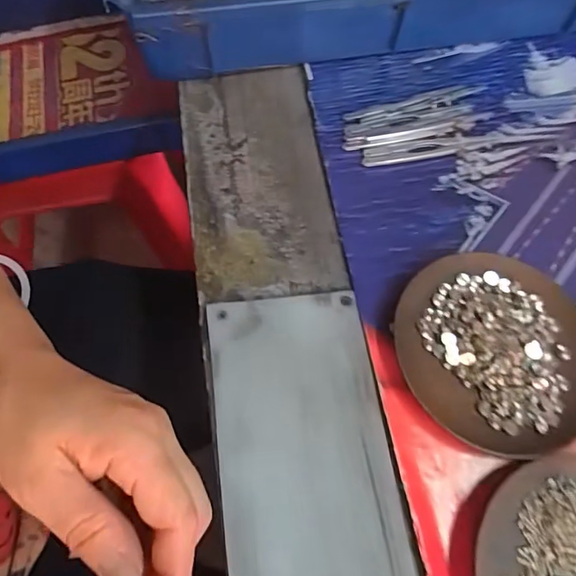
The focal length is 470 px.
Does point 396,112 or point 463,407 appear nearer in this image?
point 463,407

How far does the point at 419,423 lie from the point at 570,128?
10.19 inches

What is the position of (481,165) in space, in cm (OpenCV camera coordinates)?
(14.3, -9.4, 35.4)

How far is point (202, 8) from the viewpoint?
0.969 ft

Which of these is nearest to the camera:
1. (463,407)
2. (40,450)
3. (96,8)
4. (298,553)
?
(40,450)

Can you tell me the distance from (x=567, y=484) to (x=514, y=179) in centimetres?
19.9

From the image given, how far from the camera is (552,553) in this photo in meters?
0.27

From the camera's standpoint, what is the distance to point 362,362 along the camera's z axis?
292mm

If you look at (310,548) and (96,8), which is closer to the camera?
(310,548)

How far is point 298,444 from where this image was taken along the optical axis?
0.899ft

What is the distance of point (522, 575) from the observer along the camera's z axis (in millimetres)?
261

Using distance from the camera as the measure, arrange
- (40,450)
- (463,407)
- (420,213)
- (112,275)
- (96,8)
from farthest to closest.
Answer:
(96,8) → (112,275) → (420,213) → (463,407) → (40,450)

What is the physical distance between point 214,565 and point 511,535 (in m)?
0.26

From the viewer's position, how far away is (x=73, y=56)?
59.9cm

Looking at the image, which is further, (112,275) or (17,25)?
(17,25)

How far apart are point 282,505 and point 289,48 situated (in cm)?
31.5

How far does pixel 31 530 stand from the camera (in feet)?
1.12

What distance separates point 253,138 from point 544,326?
23.4cm

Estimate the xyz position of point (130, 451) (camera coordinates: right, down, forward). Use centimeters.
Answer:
(-6.4, 6.4, 19.6)

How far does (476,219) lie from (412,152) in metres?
0.07

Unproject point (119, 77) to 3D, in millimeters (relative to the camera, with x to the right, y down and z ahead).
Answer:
(-224, -278, 582)

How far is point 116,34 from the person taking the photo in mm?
608

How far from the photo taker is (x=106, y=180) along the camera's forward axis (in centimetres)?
56.7
